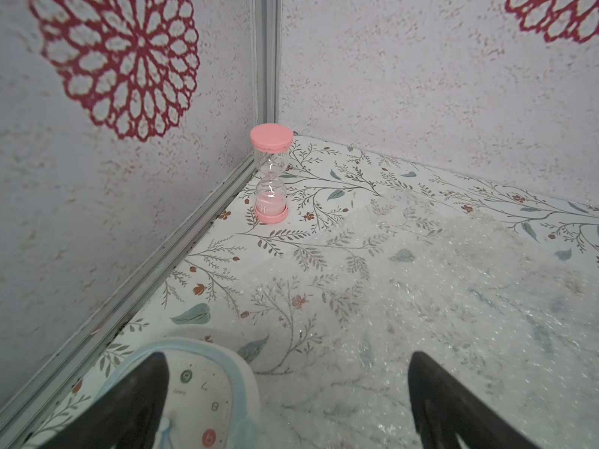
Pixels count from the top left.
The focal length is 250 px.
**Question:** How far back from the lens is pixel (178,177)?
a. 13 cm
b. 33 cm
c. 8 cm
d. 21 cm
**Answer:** b

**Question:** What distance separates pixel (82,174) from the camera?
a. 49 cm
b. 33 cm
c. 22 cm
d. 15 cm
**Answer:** c

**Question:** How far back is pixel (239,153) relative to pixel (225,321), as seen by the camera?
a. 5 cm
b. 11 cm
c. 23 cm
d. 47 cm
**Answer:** c

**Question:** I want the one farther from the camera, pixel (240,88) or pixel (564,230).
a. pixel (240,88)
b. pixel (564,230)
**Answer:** a

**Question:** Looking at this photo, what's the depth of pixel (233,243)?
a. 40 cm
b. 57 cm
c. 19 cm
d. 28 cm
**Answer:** d

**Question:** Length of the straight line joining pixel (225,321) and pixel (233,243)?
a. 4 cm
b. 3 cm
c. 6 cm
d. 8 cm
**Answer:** d

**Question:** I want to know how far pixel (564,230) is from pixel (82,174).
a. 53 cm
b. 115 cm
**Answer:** a

